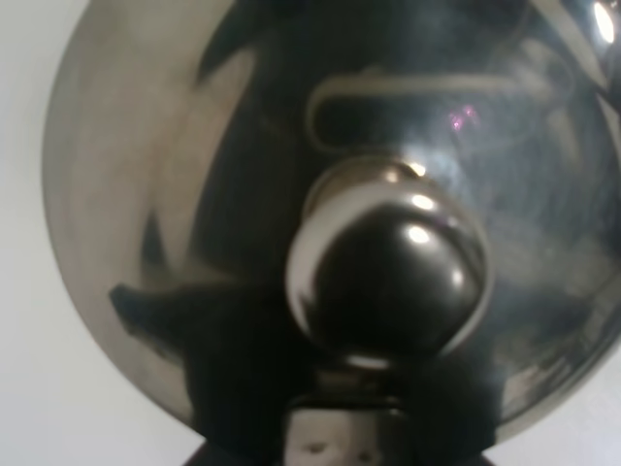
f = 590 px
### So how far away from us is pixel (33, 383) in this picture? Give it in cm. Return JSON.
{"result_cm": 26.4}

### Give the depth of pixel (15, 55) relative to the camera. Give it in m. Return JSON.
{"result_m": 0.252}

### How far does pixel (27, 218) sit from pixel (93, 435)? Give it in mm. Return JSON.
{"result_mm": 98}

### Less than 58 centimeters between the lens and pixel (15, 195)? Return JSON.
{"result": true}

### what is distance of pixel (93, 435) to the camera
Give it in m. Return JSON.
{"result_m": 0.259}

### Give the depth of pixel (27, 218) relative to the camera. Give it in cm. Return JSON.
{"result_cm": 25.7}

